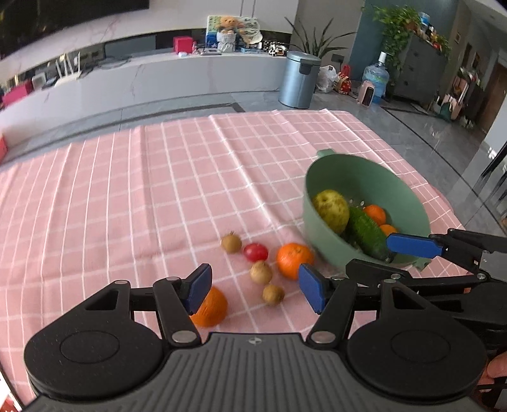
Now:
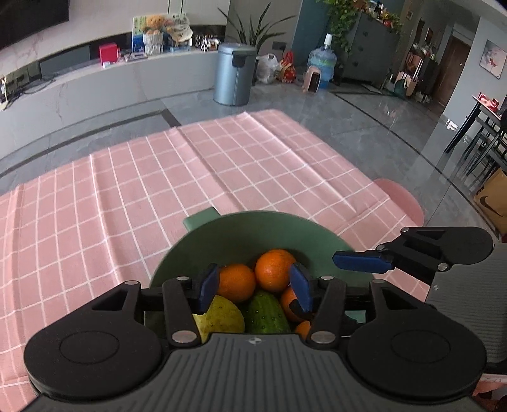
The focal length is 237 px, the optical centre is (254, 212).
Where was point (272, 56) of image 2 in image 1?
[332, 68]
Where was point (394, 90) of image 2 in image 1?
[439, 112]
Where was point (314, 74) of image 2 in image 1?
[368, 88]
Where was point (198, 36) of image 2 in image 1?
[266, 41]
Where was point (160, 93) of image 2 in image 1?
[230, 88]
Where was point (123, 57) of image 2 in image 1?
[197, 50]
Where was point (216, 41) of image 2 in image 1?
[283, 48]
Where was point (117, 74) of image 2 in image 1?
[191, 64]
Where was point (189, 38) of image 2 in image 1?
[258, 42]
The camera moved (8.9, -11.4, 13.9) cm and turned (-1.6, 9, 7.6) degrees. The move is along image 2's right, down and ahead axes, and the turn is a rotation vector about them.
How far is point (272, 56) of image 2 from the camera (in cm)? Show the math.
Match in image 1: (332, 68)
Lens distortion: too large to triangulate
Estimated depth ≈ 170.2 cm
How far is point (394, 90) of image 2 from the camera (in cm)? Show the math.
Match in image 1: (439, 112)
Lens distortion: too large to triangulate
Estimated depth ≈ 277.8 cm
